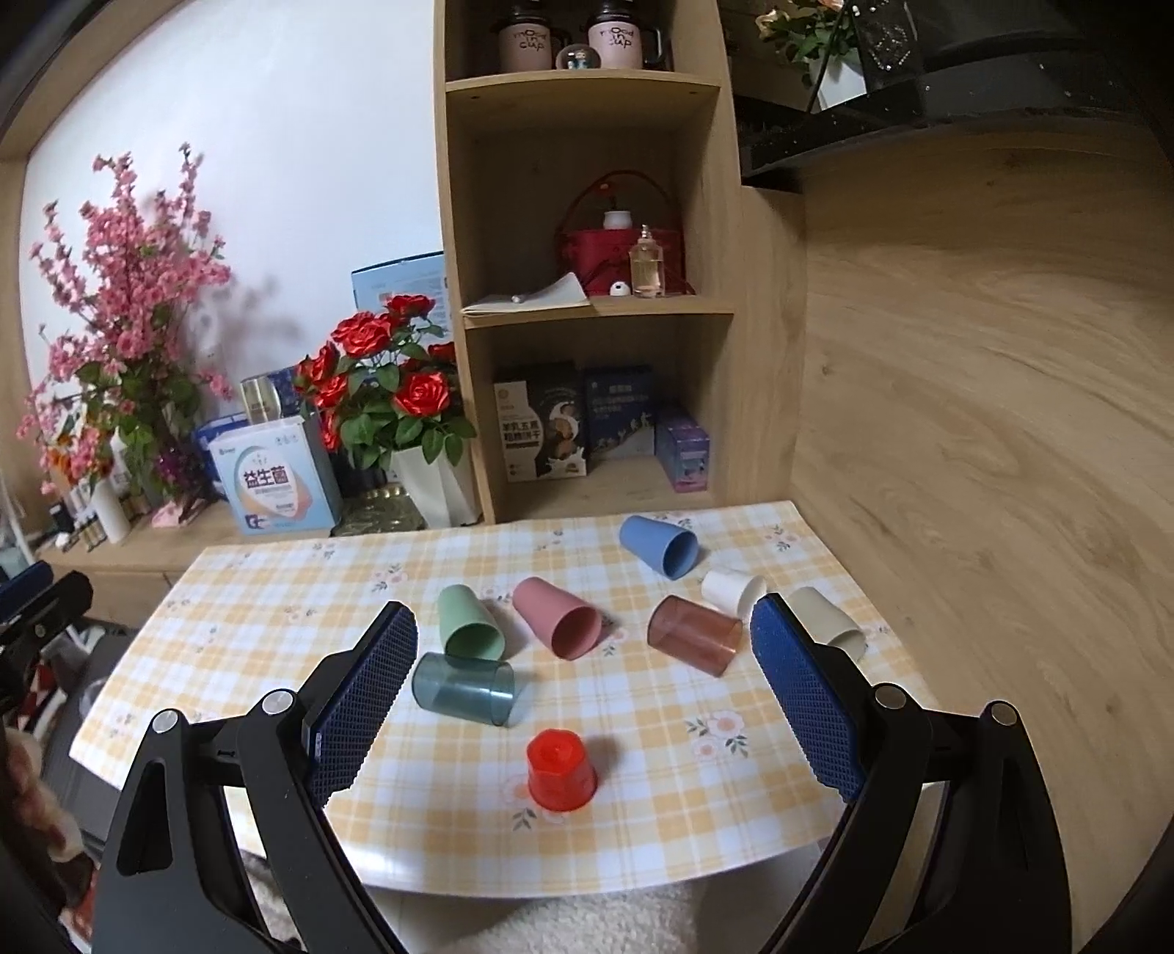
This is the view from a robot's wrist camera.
If the green cup located at (x=458, y=641) stays put, which way does the white cup located at (x=731, y=591) go to reach it, right or left? left
Compared with the blue cup located at (x=666, y=548), which side is the green cup located at (x=458, y=641) on in the image, left or right? left
Which horizontal direction does the brown translucent cup located at (x=695, y=634) take toward the green cup located at (x=458, y=641) in this image, right or left? left
depth relative to the camera, the red cup located at (x=564, y=783) vs the green cup located at (x=458, y=641): farther or closer? closer
Which vertical direction in the frame gets the red cup located at (x=564, y=783) over to the blue cup located at (x=666, y=548)? up
Does the blue cup located at (x=666, y=548) come in wider than 0.036 m? True or false? True
